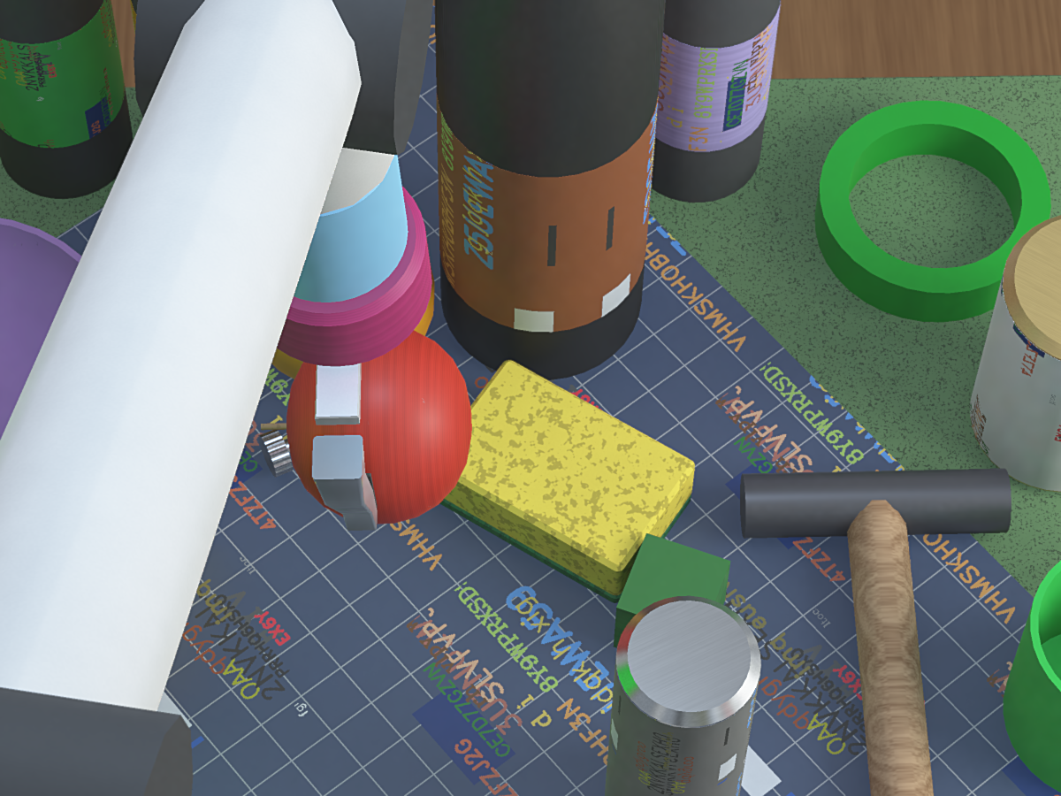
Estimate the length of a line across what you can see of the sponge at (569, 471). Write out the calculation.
True size ≈ 6.7 cm
Opposite edges: (524, 552), (604, 412)
Apparent size = √((604 - 524)² + (552 - 412)²) = 161 px
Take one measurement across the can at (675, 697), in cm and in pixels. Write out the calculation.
True size ≈ 5.2 cm
Opposite edges: (612, 693), (754, 704)
Apparent size = √((754 - 612)² + (704 - 693)²) = 142 px
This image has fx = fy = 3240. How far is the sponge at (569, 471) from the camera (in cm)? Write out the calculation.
Distance from the camera = focal length × true size / apparent size = 3240 × 6.7 / 161 = 134.8 cm
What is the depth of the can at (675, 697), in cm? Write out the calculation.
Distance from the camera = focal length × true size / apparent size = 3240 × 5.2 / 142 = 118.6 cm
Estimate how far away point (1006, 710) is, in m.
1.312
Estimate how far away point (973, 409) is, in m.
1.378
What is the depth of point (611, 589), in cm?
133.2
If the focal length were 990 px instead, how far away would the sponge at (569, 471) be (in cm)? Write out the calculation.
Distance from the camera = focal length × true size / apparent size = 990 × 6.7 / 161 = 41.2 cm
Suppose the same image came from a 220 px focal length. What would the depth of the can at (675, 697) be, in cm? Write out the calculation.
Distance from the camera = focal length × true size / apparent size = 220 × 5.2 / 142 = 8.1 cm
